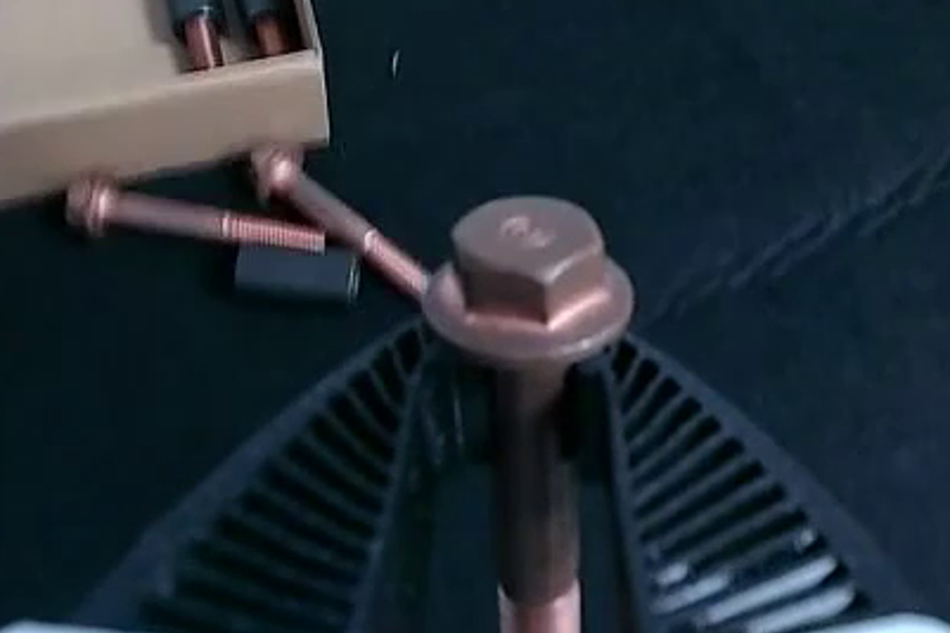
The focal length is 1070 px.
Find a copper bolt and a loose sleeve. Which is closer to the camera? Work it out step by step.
Copper bolt: pixel (531, 276), depth: about 11.1 cm
Loose sleeve: pixel (297, 276), depth: about 30.8 cm
Depths: 11.1 < 30.8
Closer to the camera: copper bolt
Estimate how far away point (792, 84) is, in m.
0.389
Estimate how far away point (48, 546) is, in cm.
27.2
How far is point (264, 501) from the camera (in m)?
0.095
